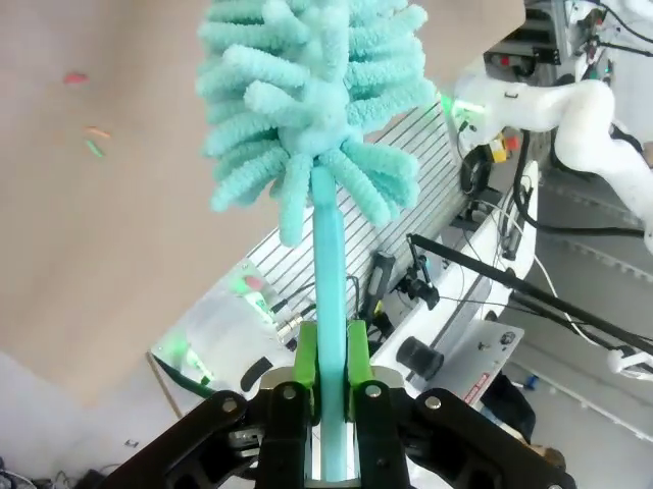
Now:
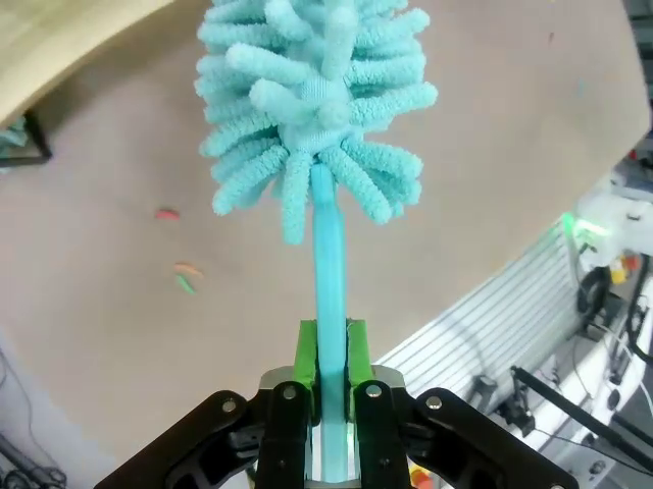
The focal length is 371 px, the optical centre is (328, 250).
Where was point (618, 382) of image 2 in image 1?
[512, 258]
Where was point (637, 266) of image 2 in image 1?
[517, 146]
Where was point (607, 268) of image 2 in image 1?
[488, 147]
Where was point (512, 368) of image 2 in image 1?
[408, 235]
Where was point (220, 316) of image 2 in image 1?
[130, 179]
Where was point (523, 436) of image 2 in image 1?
[430, 309]
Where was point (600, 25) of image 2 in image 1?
out of view
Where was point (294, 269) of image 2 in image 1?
[199, 124]
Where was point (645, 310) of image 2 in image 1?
[529, 190]
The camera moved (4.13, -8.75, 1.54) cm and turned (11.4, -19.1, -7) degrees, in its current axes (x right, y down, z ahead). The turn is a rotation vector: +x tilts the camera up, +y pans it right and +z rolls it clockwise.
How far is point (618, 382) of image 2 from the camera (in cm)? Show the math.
Same point in image 1: (512, 258)
Lens distortion: too large to triangulate
Depth ≈ 85.8 cm
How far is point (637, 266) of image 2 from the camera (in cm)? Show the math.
Same point in image 1: (517, 146)
Lens distortion: too large to triangulate
Depth ≈ 75.6 cm
